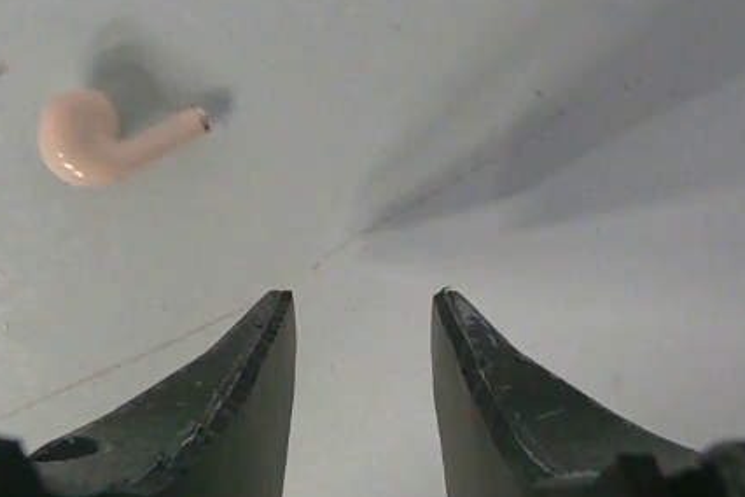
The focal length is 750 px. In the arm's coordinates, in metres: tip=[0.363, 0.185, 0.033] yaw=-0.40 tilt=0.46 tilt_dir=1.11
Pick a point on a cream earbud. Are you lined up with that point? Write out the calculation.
Cream earbud: at (93, 160)
Where the gripper would land: (360, 261)
Offset right in the image ~ -0.055 m
Offset up in the image ~ 0.025 m
Image right, in the arm's axes = (cos(yaw), sin(yaw)) = (cos(-0.40), sin(-0.40)) = (0.921, -0.389)
Image up, in the arm's axes = (-sin(yaw), cos(yaw)) = (0.389, 0.921)
Move = offset right * image right + offset up * image up = -0.055 * (0.921, -0.389) + 0.025 * (0.389, 0.921) = (-0.041, 0.044) m
Target = tip + move = (0.363, 0.185) + (-0.041, 0.044) = (0.322, 0.229) m
Distance to move = sqrt((-0.041)**2 + 0.044**2) = 0.060 m
Lined up (within 0.02 m)? 0.060 >= 0.02, so no
